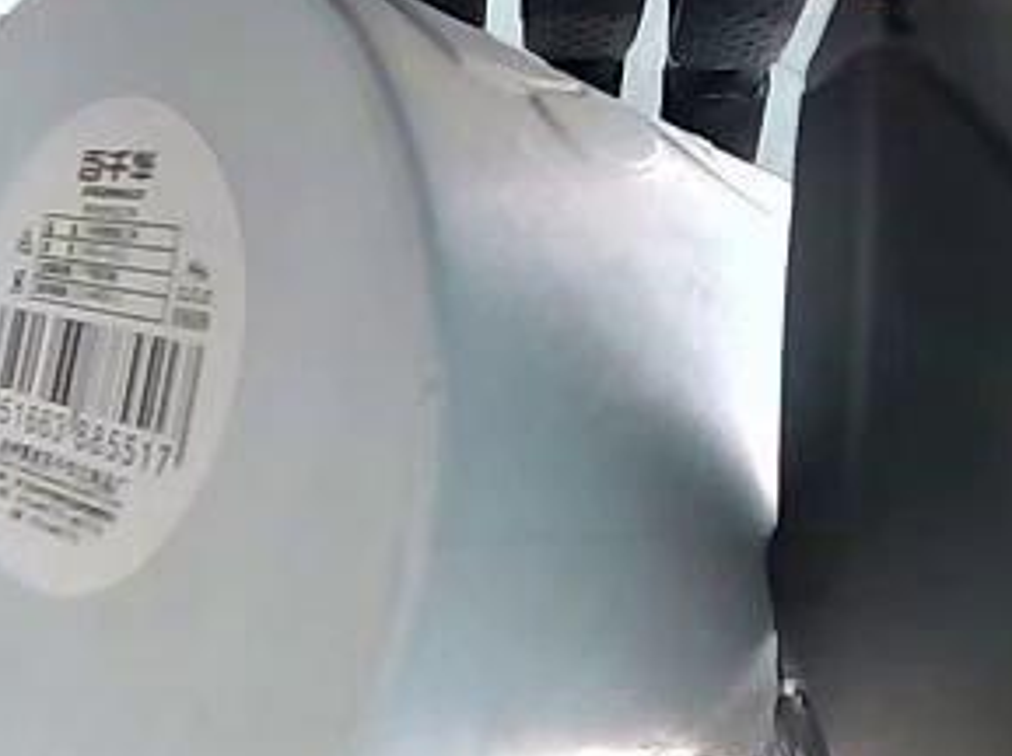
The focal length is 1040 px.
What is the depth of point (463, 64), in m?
0.070
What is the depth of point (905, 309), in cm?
5.2
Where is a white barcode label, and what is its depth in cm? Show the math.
Pixel: (106, 323)
Opposite edges: (94, 590), (108, 104)
Size in the image = √((108 − 94)² + (590 − 104)²) = 486 px
True size ≈ 3.3 cm
Depth = focal length × true size / size in the image = 1040 × 3.3 / 486 = 7.1 cm
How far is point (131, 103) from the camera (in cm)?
7.2
